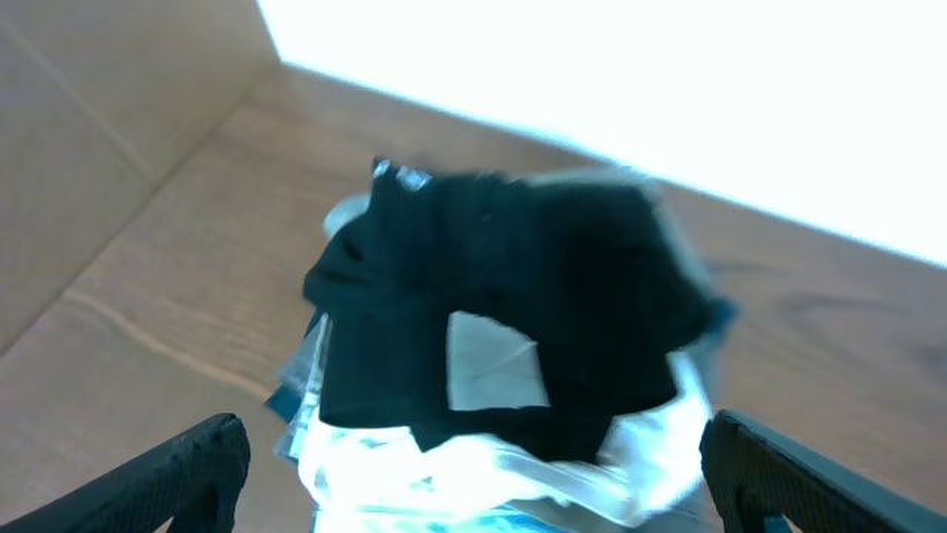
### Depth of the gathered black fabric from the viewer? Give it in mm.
301mm

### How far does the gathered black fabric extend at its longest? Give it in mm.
242mm

